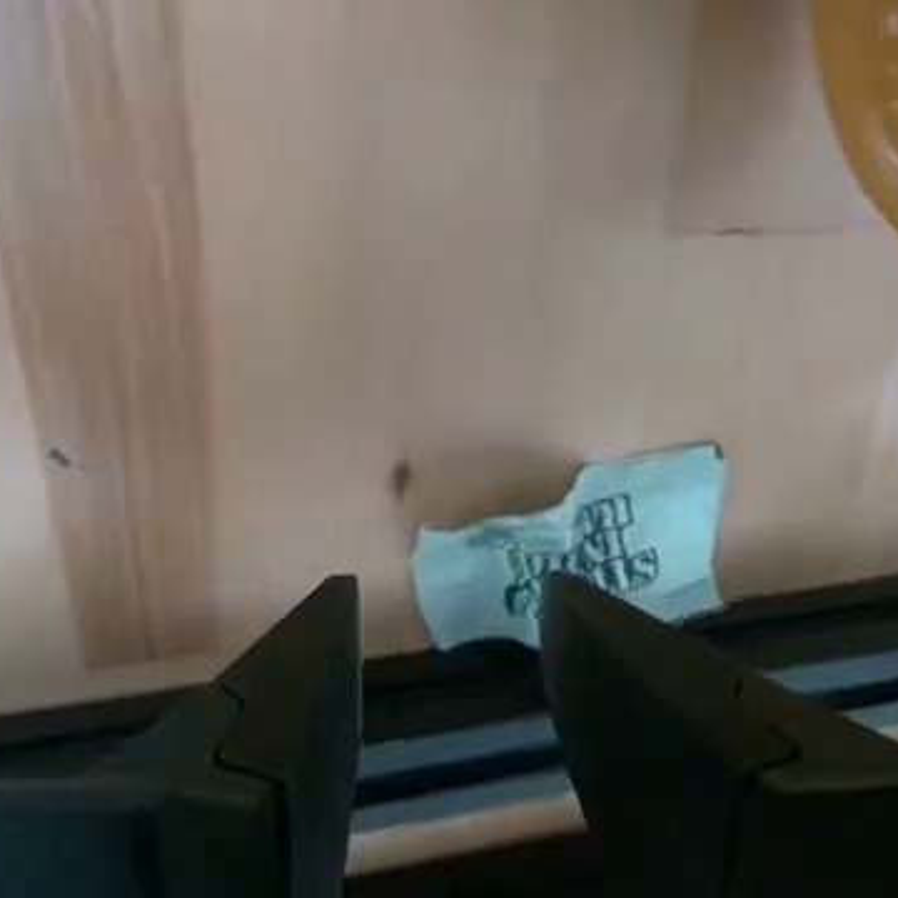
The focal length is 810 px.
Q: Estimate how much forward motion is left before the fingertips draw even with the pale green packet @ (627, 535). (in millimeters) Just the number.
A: 43
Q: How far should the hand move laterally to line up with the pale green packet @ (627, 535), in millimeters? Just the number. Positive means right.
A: 38
